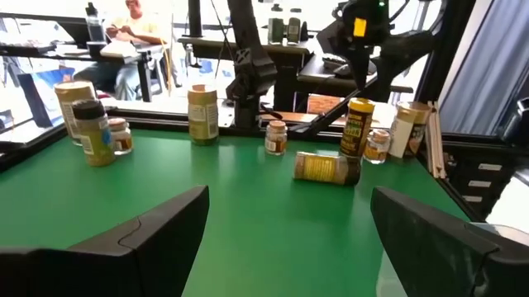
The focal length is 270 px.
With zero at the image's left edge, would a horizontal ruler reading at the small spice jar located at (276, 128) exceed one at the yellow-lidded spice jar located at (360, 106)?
no
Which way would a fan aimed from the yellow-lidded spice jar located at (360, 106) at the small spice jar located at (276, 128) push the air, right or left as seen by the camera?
left
